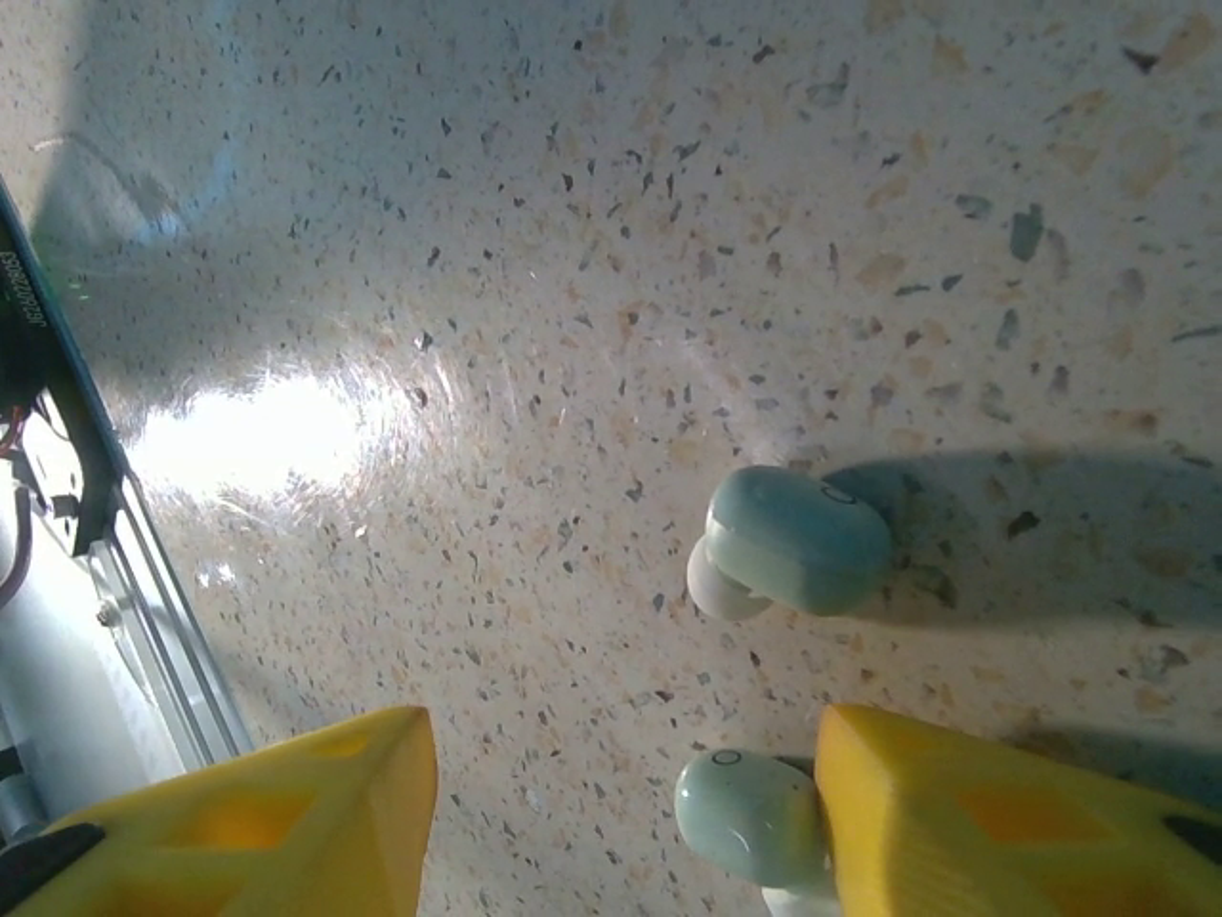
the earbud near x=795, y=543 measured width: 0.6 inches
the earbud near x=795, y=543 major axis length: 0.9 inches
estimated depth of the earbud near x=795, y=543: 3.2 inches
